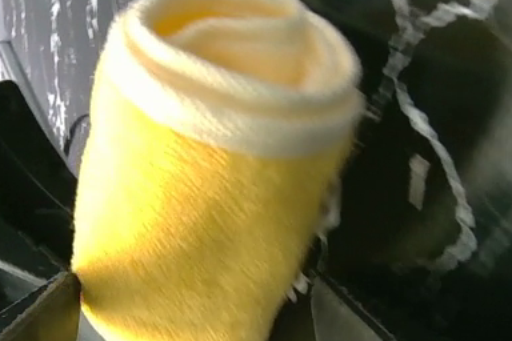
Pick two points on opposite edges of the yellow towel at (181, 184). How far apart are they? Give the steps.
Real size ≈ 5.7 cm
Edge pixels: (87, 145), (311, 239)
Size in the image = sqrt((311 - 87)^2 + (239 - 145)^2) = 243 px
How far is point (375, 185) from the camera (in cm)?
12.7
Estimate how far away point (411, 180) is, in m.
0.116
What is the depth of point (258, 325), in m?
0.141
